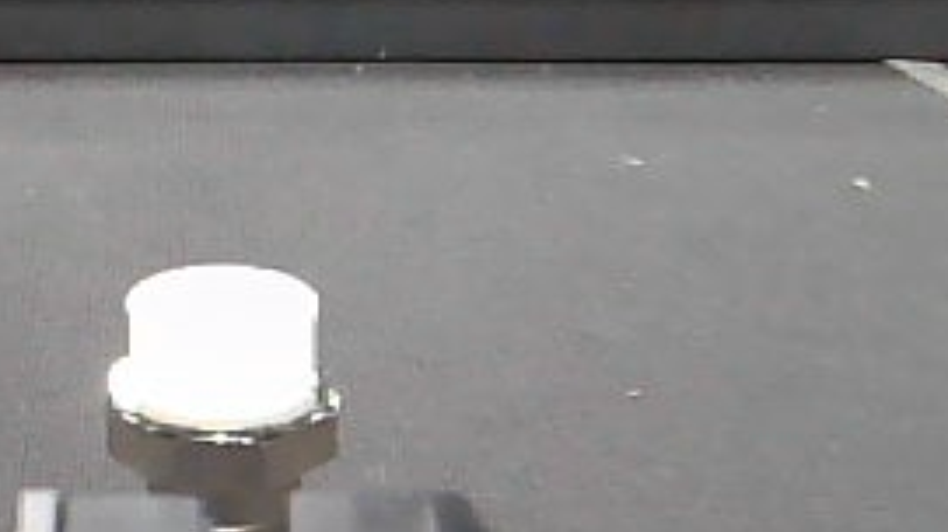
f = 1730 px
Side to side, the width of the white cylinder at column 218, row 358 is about 1.5 inches.
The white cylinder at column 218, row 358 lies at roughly 13.6 inches from the camera.
